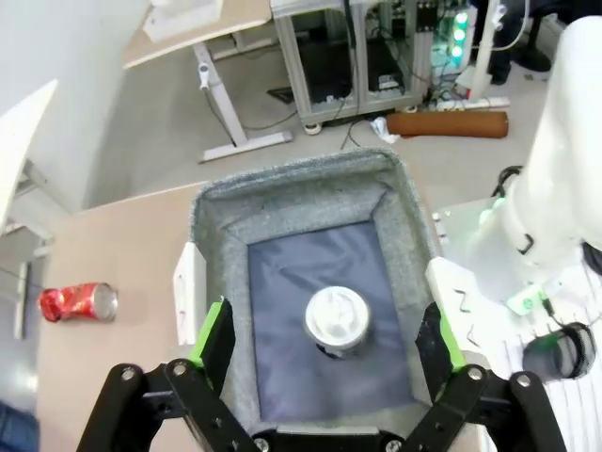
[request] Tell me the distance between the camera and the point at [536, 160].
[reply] The point at [536, 160] appears at a camera distance of 0.3 metres.
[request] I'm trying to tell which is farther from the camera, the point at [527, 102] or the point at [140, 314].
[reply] Ranking the point at [527, 102] and the point at [140, 314] by depth, the farther comes out as the point at [527, 102].
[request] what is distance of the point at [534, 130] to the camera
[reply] The point at [534, 130] is at a depth of 1.4 metres.
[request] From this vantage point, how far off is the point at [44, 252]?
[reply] From where the picture was taken, the point at [44, 252] is about 1.6 metres away.
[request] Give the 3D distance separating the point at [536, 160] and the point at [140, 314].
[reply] The distance of the point at [536, 160] from the point at [140, 314] is about 0.5 metres.
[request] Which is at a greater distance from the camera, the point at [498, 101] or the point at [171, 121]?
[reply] Between the point at [498, 101] and the point at [171, 121], the object deeper in the scene is the point at [171, 121].
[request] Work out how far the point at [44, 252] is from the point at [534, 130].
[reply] The distance separating the point at [44, 252] and the point at [534, 130] is roughly 2.8 metres.
